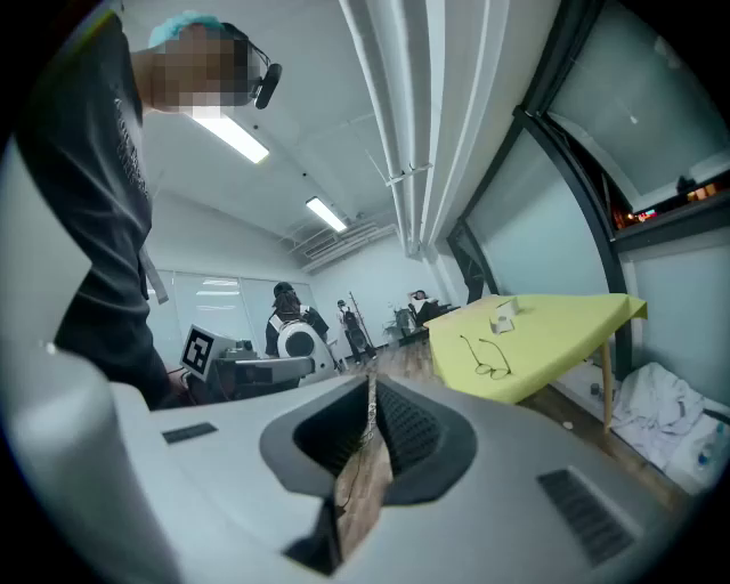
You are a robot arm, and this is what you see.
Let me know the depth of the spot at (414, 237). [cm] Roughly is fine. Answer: 309 centimeters
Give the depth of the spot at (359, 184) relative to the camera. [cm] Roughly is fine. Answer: 290 centimeters
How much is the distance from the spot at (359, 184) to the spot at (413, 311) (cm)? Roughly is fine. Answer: 287 centimeters
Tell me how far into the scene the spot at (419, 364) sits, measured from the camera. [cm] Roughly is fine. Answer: 255 centimeters
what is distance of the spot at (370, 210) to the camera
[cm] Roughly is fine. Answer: 380 centimeters
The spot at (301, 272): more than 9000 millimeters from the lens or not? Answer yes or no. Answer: no
